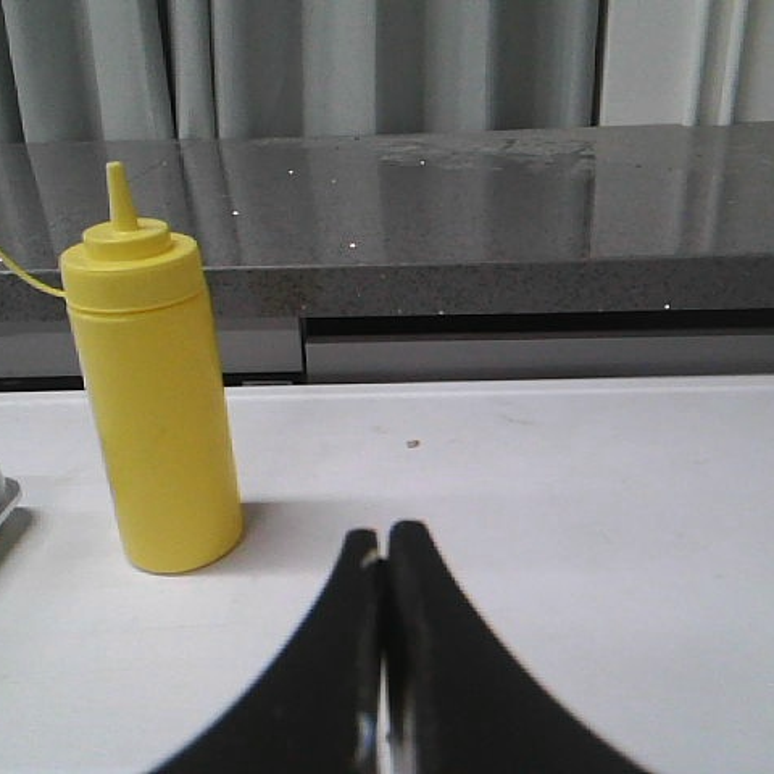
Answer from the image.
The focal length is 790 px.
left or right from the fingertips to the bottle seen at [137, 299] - left
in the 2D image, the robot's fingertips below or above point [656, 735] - above
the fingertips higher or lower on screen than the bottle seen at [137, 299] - lower
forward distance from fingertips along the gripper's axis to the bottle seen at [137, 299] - 230 millimeters
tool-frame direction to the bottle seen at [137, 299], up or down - down
